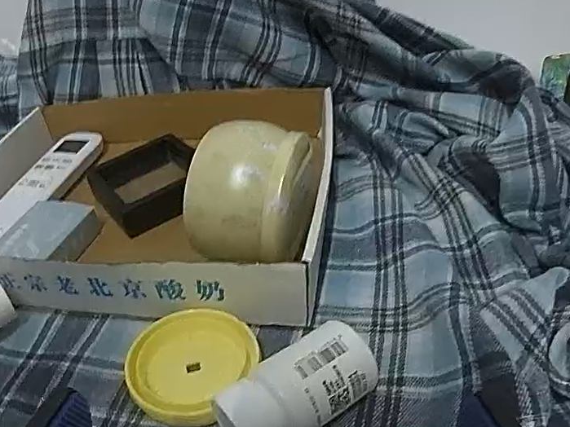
Going by the photo, to move the cream jar to where the cardboard box at x=140, y=291 is, would you go right or left?
Answer:
left
In the picture, would the cream jar be moved right or left to get to the plaid cloth at x=556, y=217?
Answer:
right
In the picture, is the plaid cloth at x=556, y=217 further left or further right than the white pill bottle?
Answer:
right
Someone wants to drag the plaid cloth at x=556, y=217 to the yellow lid. Do they drag it right or left in the picture?
Answer:
left
Robot gripper fingers open to 11 centimetres: is the cream jar narrow enough to fit between them? (Y/N)
Answer:
Y
